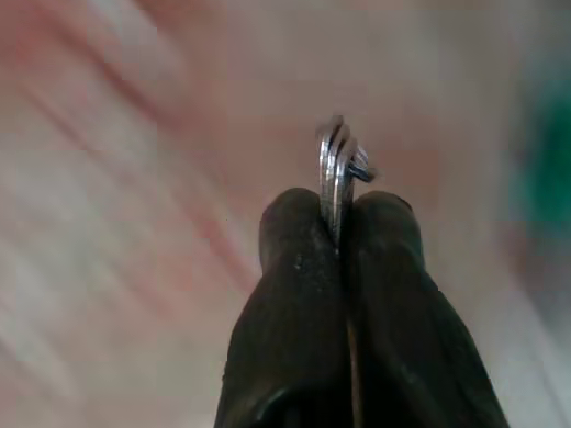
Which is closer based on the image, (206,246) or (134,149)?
(134,149)

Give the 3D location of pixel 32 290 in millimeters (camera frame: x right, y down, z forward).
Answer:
(-125, 38, 222)

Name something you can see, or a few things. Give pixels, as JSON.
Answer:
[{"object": "silver key ring", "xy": [337, 164]}]

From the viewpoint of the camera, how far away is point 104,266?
8.51 inches

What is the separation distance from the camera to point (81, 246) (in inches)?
7.99

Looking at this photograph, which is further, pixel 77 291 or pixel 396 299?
pixel 77 291

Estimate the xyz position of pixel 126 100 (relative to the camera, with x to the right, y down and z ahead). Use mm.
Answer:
(-53, -38, 149)

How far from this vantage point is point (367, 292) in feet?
0.209

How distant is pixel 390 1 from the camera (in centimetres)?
13.8

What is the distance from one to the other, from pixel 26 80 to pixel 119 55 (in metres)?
0.031

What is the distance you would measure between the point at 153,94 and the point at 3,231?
0.316ft

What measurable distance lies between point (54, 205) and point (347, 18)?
0.446 feet

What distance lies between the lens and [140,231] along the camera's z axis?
0.657ft

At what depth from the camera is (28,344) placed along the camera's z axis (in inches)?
10.18

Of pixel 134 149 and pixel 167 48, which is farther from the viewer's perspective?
pixel 134 149

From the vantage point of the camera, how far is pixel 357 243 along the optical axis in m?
0.076

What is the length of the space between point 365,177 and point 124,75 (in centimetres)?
9.7

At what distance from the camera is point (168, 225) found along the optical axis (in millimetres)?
201
